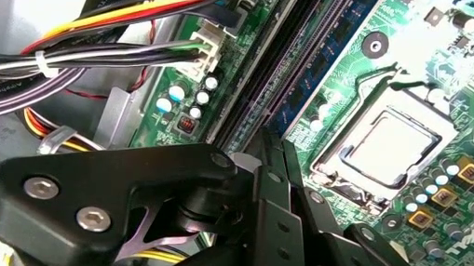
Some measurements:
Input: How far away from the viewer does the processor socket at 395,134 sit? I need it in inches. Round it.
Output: Roughly 7in from the viewpoint.
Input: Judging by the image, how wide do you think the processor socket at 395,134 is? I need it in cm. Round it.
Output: I'd estimate 7cm.
